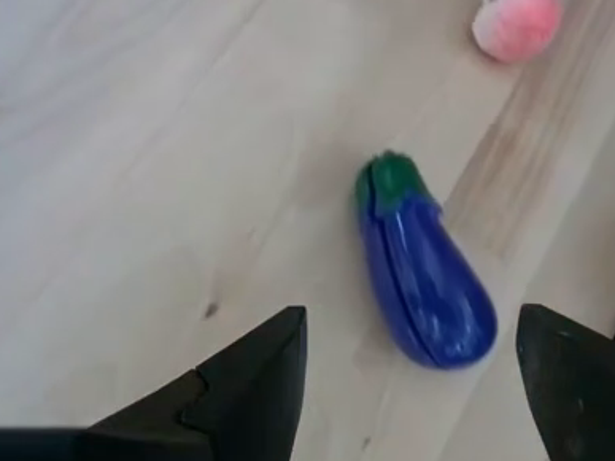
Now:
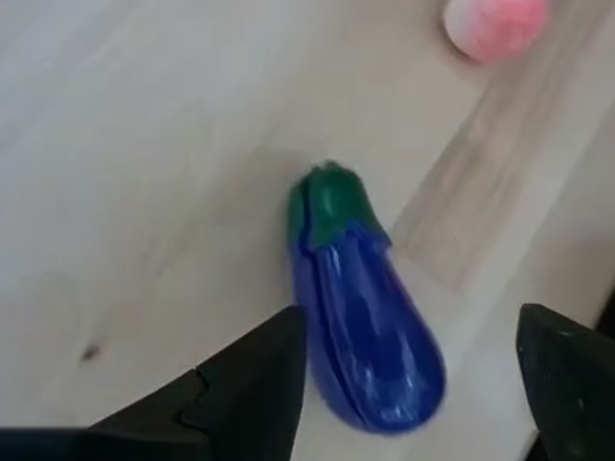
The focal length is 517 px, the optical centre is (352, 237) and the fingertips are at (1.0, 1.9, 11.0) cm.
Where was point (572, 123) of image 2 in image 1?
[596, 108]
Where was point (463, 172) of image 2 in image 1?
[500, 156]
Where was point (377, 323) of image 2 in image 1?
[436, 276]
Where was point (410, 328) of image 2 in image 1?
[465, 280]
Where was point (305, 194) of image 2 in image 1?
[370, 176]
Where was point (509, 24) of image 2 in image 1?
[527, 29]
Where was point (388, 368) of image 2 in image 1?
[448, 313]
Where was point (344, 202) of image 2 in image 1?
[400, 180]
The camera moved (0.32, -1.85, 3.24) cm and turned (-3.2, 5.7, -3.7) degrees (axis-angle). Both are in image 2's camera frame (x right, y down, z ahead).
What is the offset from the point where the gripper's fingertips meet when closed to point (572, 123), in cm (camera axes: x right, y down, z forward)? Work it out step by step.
Match in image 1: (596, 108)
Lens distortion: small
With the camera's turn undone = (596, 108) rotated by (3.2, -5.7, 3.7) degrees = (547, 97)
Shift in y = 97 - 123 = -26 px
Pixels from centre = 97 - 237 = -140 px
Depth = (focal length × move down - pixels from centre × move ahead) / shift = (517 × (-1.85) - (-140) × 3.24) / (-26) = (-956.45 - (-453.6)) / (-26) = -502.85 / (-26) = 19.3 cm
Right of the camera = (x - centre x) × depth / focal length = (572 - 352) × 19.3 / 517 = 8.2 cm
Down from the camera = (y - centre y) × depth / focal length = (123 - 237) × 19.3 / 517 = -4.3 cm
Offset = (right, down, depth) - fingertips = (8.2, -4.3, 19.3) - (1.0, 1.9, 11.0) = (7.2, -6.2, 8.3) cm
Would closing now pinch that exact spot? no
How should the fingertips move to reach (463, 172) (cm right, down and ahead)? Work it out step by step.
Match in image 1: (500, 156)
Lens distortion: small
With the camera's turn undone = (500, 156) rotated by (3.2, -5.7, 3.7) degrees = (453, 136)
Shift in y = 136 - 172 = -36 px
Pixels from centre = 136 - 237 = -101 px
Depth = (focal length × move down - pixels from centre × move ahead) / shift = (517 × (-1.85) - (-101) × 3.24) / (-36) = (-956.45 - (-327.24)) / (-36) = -629.21 / (-36) = 17.5 cm
Right of the camera = (x - centre x) × depth / focal length = (463 - 352) × 17.5 / 517 = 3.8 cm
Down from the camera = (y - centre y) × depth / focal length = (172 - 237) × 17.5 / 517 = -2.2 cm
Offset = (right, down, depth) - fingertips = (3.8, -2.2, 17.5) - (1.0, 1.9, 11.0) = (2.8, -4.1, 6.5) cm
Would closing now pinch that exact spot? no
